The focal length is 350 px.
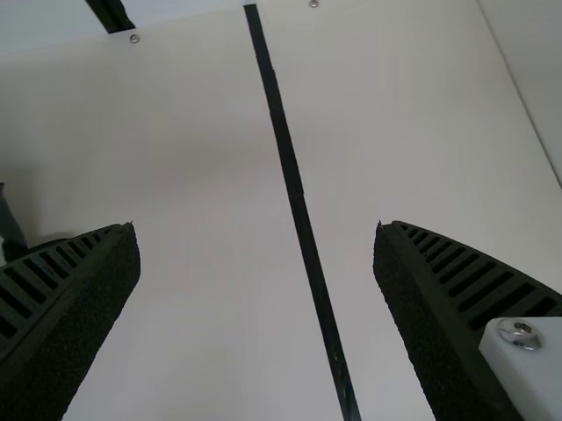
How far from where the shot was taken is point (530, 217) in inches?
15.69

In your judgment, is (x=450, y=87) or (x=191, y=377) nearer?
(x=191, y=377)

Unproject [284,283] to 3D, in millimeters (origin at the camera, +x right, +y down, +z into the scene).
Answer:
(3, 82, 386)

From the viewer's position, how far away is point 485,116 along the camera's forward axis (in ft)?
1.419

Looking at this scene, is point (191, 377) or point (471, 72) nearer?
point (191, 377)

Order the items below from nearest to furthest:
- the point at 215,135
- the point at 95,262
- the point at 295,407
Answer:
the point at 95,262
the point at 295,407
the point at 215,135

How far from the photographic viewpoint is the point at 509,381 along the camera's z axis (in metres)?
0.056

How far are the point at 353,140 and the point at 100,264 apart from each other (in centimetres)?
37.8

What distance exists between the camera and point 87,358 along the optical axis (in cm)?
8.1

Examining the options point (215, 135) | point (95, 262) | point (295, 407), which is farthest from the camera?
point (215, 135)

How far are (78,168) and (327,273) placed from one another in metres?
0.331

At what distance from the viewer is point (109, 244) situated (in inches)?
3.89

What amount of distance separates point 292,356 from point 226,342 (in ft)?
0.240

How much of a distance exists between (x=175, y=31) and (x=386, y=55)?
11.51 inches

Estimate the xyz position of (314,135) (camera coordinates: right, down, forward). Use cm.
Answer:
(4.1, -9.3, 43.1)

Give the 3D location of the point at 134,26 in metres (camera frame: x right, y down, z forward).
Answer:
(-0.205, -0.257, 0.478)

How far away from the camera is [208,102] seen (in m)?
0.447

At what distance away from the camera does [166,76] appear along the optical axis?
1.503 ft

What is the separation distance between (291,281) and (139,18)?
0.408 m

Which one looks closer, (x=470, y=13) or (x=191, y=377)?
(x=191, y=377)

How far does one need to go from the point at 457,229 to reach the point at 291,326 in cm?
21.9

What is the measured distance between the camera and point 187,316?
37.9 centimetres

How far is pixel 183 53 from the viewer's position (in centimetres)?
46.7
